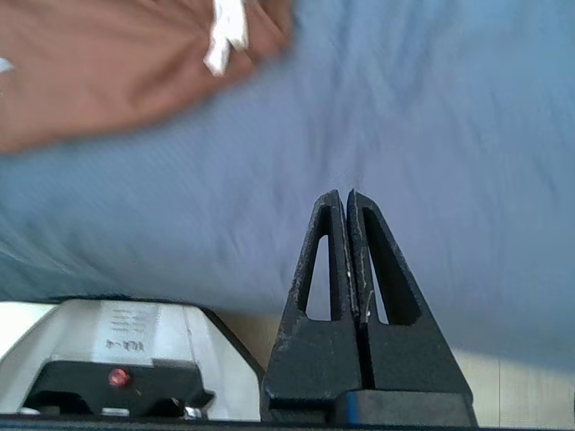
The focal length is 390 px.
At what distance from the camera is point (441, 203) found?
1.144 feet

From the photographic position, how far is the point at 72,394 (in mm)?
697

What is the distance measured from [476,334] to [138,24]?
481 mm

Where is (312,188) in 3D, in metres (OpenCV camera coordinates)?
(0.025, -0.025, 0.365)

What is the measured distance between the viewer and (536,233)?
0.335m

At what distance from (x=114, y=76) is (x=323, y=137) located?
222 millimetres

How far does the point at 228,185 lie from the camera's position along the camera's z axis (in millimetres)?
379

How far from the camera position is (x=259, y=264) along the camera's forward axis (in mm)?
374

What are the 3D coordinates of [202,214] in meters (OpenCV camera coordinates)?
(-0.082, -0.002, 0.382)

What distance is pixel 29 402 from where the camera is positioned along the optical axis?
703 mm

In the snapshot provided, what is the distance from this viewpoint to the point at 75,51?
41.4 cm

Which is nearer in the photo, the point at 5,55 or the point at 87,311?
the point at 5,55

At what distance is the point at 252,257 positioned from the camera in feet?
1.228

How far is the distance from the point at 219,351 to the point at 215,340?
0.064ft

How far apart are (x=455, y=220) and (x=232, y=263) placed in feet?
0.708

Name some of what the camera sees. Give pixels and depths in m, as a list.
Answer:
- garment [93,65]: 0.406 m

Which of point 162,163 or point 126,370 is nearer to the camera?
point 162,163
